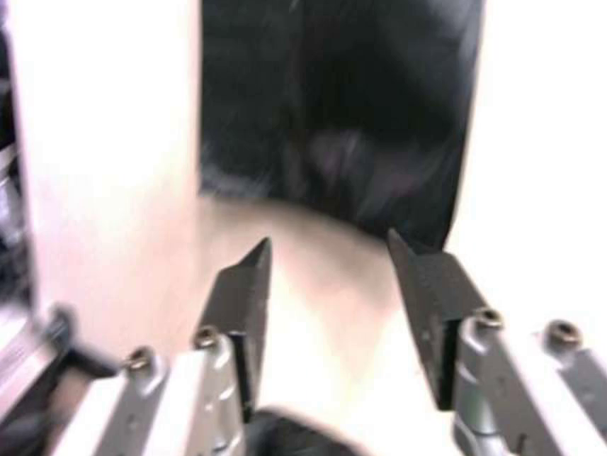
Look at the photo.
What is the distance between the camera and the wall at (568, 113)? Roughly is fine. 36 cm
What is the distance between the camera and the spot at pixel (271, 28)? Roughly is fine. 38 cm
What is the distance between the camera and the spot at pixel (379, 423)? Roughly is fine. 52 cm
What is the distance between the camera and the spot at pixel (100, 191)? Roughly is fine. 59 cm
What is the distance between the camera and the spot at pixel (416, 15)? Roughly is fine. 32 cm
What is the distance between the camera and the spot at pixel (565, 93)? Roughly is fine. 35 cm
